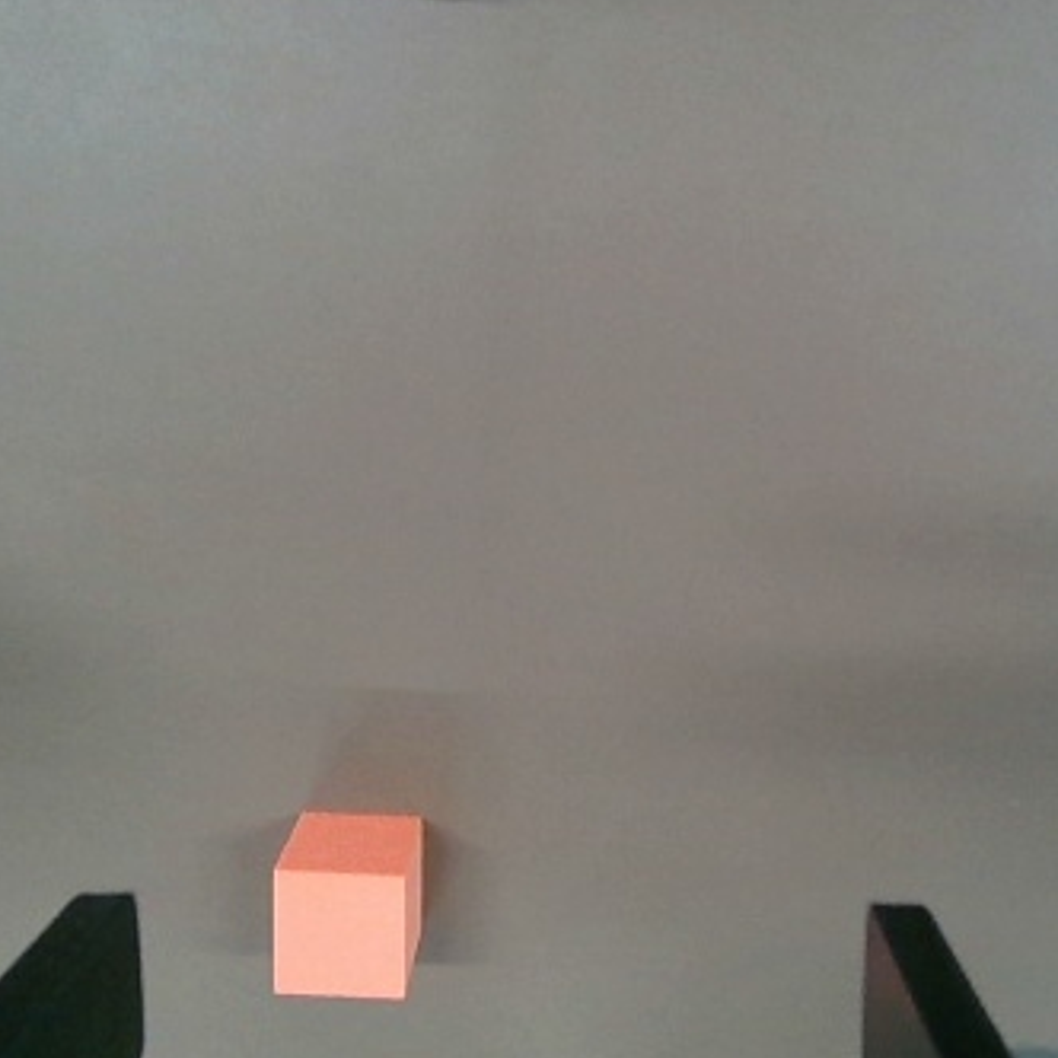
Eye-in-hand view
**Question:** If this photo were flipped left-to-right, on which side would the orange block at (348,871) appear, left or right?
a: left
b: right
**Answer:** b

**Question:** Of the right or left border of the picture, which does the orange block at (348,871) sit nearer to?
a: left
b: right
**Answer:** a

